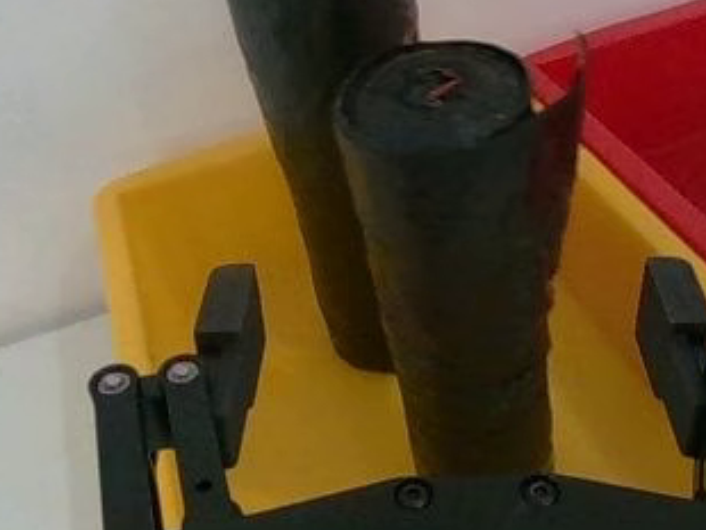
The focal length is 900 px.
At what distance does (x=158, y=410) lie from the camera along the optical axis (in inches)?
6.01

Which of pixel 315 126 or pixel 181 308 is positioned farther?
pixel 181 308

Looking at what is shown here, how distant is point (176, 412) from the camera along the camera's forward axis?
0.149 meters

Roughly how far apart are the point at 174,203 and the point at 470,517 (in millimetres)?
264

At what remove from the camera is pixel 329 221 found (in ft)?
0.960

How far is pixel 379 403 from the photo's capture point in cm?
33.8

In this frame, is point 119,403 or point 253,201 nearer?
point 119,403

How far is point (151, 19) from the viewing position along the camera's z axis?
35.6 centimetres

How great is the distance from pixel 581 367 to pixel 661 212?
6.8cm

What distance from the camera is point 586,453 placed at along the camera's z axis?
302 millimetres

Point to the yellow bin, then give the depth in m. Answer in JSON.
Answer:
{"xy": [156, 230], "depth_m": 0.361}

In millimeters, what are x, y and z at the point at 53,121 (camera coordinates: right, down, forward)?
(-119, -58, 367)

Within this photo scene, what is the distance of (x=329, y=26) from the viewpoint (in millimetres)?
233

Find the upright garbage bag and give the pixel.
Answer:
(445,208)

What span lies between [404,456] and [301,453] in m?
0.036

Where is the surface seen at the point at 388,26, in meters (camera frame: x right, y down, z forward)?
(0.010, -0.065, 0.242)

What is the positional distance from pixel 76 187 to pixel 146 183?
0.164ft

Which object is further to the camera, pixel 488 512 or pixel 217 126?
pixel 217 126

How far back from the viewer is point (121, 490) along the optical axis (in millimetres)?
137
